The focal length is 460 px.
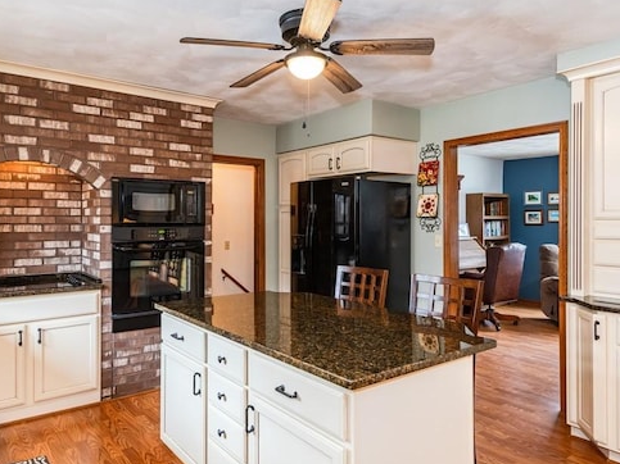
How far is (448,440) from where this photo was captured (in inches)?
69.3

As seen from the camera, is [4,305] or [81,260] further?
[81,260]

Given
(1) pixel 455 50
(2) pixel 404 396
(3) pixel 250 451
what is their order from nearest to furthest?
(2) pixel 404 396
(3) pixel 250 451
(1) pixel 455 50

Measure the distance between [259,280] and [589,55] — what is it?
357 centimetres

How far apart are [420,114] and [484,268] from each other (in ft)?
11.3

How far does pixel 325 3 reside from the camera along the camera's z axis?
181 centimetres

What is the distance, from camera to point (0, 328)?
300cm

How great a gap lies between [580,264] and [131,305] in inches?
126

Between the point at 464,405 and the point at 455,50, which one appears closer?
the point at 464,405

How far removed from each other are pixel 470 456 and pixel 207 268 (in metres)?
2.72

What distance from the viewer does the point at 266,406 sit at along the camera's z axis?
71.6 inches

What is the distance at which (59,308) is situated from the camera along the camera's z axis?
3236mm

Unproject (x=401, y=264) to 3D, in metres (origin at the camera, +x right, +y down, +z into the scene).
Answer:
(0.85, 0.30, 4.34)

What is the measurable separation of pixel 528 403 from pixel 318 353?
2575 millimetres

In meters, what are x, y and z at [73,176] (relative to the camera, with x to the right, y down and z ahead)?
(-1.94, -0.46, 3.78)

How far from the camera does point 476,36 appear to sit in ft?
8.80

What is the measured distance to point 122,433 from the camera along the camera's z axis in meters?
2.98

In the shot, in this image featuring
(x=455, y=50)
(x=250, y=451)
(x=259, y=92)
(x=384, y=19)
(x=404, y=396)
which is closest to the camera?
(x=404, y=396)

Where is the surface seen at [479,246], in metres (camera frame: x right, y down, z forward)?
(2.63, 0.23, 7.27)

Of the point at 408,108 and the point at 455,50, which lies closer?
the point at 455,50

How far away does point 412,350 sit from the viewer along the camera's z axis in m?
1.71

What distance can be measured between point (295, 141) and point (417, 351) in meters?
3.51

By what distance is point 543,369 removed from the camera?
14.0ft
